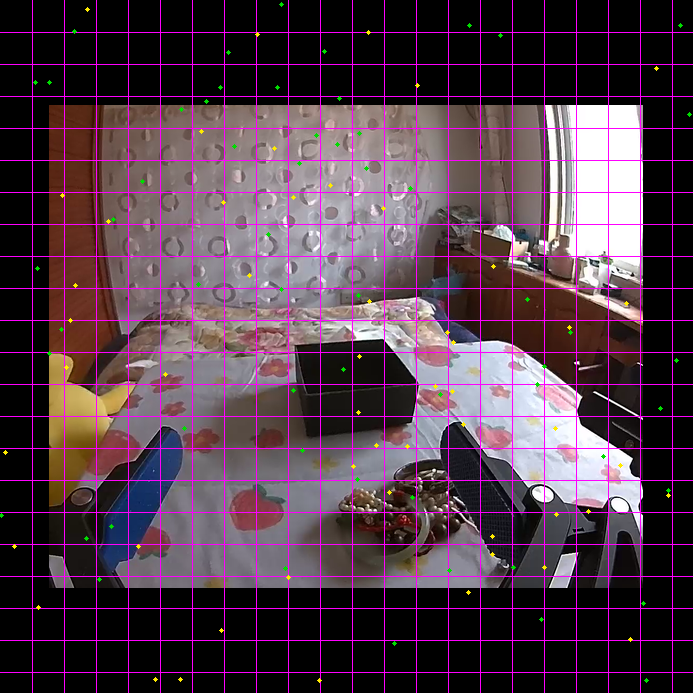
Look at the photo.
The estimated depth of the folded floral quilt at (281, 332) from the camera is 4.3 ft.
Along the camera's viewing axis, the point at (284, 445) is 1.1 ft out.
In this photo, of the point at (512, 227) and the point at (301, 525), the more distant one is the point at (512, 227).
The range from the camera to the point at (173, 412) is 1.2 ft.
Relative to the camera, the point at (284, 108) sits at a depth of 5.5 ft.
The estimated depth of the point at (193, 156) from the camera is 5.4 ft.
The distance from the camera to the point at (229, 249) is 6.5 ft.
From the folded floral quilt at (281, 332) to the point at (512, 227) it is 6.0 ft.
